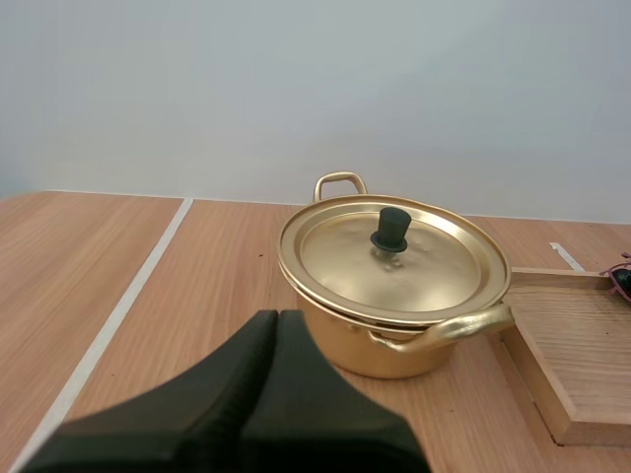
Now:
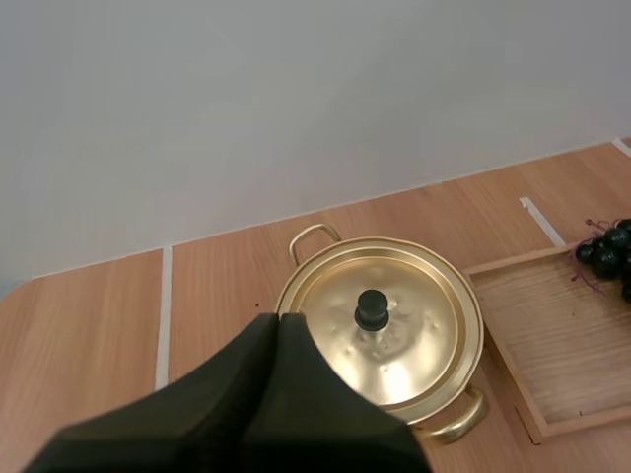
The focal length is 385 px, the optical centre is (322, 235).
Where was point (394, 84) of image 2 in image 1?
[448, 88]
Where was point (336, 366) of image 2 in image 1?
[339, 272]
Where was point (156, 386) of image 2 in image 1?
[127, 290]
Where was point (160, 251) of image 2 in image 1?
[181, 200]
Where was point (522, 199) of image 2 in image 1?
[552, 243]
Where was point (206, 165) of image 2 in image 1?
[259, 116]
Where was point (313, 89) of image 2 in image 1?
[376, 68]
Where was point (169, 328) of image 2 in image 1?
[163, 251]
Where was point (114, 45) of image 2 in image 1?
out of view
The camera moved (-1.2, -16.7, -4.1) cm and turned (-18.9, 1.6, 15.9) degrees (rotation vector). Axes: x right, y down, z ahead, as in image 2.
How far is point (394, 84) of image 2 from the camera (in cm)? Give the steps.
Same point in image 1: (448, 88)
Lens distortion: small
Corrected for the turn = (448, 88) rotated by (18.9, -1.6, -15.9) degrees = (389, -120)
Disparity in y = -120 − 84 = -204 px
Pixels from centre = -120 − 235 = -355 px
Depth = (focal length × move down − pixels from centre × move ahead) ÷ disparity = (385 × (-16.7) − (-355) × (-4.1)) ÷ (-204) = (-6429.5 − 1455.5) ÷ (-204) = -7885 ÷ (-204) = 38.7 cm
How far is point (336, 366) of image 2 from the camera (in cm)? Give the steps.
Same point in image 1: (339, 272)
Lens distortion: small
Corrected for the turn = (339, 272) rotated by (18.9, -1.6, -15.9) degrees = (320, 140)
Disparity in y = 140 − 366 = -226 px
Pixels from centre = 140 − 235 = -95 px
Depth = (focal length × move down − pixels from centre × move ahead) ÷ disparity = (385 × (-16.7) − (-95) × (-4.1)) ÷ (-226) = (-6429.5 − 389.5) ÷ (-226) = -6819 ÷ (-226) = 30.2 cm
